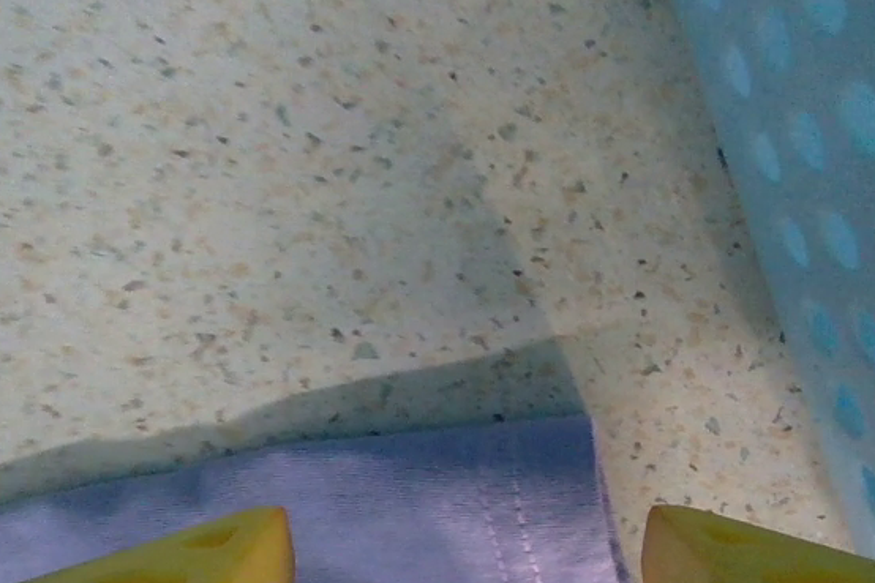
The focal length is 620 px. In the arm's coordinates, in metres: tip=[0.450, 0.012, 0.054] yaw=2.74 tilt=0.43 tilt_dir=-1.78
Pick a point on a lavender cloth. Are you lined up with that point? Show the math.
Lavender cloth: at (454, 549)
Where the gripper would land: (482, 468)
Error right in the picture ≈ -0.006 m
Error up in the picture ≈ -0.019 m
Picture right, in the arm's axes = (cos(yaw), sin(yaw)) = (cos(2.74), sin(2.74)) = (-0.920, 0.391)
Picture up, in the arm's axes = (-sin(yaw), cos(yaw)) = (-0.391, -0.920)
Move = error right × picture right + error up × picture up = -0.006 × (-0.920, 0.391) + (-0.019) × (-0.391, -0.920) = (0.013, 0.015) m
New position = tip + move = (0.450, 0.012) + (0.013, 0.015) = (0.463, 0.027) m
Distance to move = √(0.013² + 0.015²) = 0.01985 m
Lined up (within 0.02 m)? 0.01985 < 0.02, so yes
